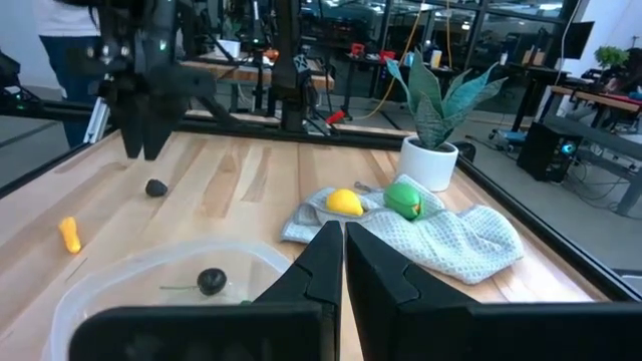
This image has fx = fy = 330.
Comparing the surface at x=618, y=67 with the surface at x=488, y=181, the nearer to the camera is the surface at x=488, y=181.
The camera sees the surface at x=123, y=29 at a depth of thirty-five centimetres.
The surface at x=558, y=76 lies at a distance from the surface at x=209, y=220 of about four hundred thirty-eight centimetres.
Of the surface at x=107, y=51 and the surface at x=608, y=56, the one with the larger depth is the surface at x=608, y=56.
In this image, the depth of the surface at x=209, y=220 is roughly forty-two centimetres.
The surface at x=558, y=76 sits three hundred fifty-eight centimetres from the camera.
